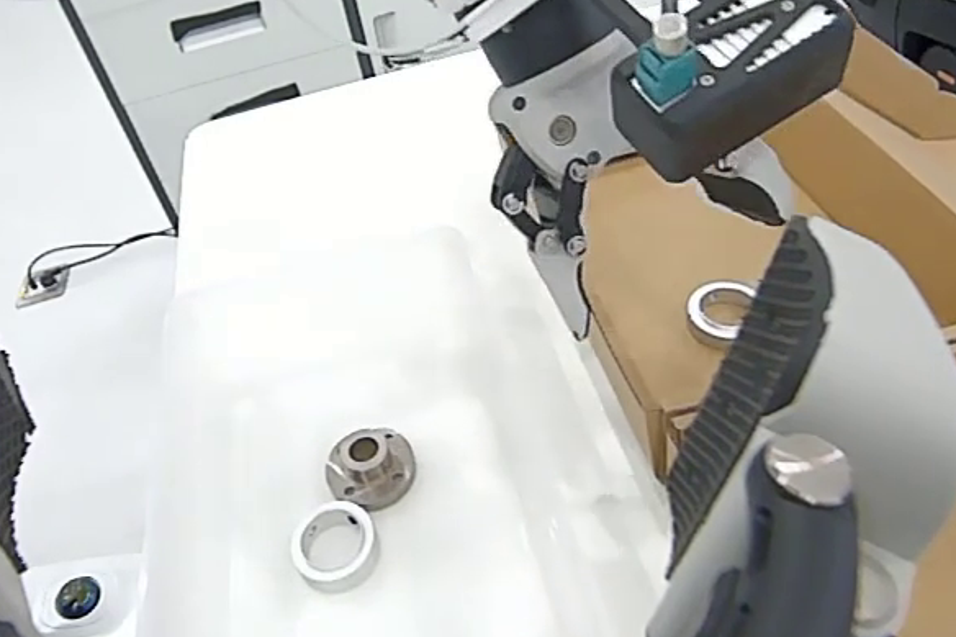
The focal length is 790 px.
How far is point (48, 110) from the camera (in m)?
2.464
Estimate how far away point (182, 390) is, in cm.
57.7
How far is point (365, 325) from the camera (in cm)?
58.9
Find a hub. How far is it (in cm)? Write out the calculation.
Position in the image: (367, 460)
Opposite edges: (331, 450), (411, 484)
Apparent size = √((411 - 331)² + (484 - 450)²) = 87 px
True size ≈ 5.2 cm
Distance = focal length · true size / apparent size = 790 · 5.2 / 87 = 47.2 cm
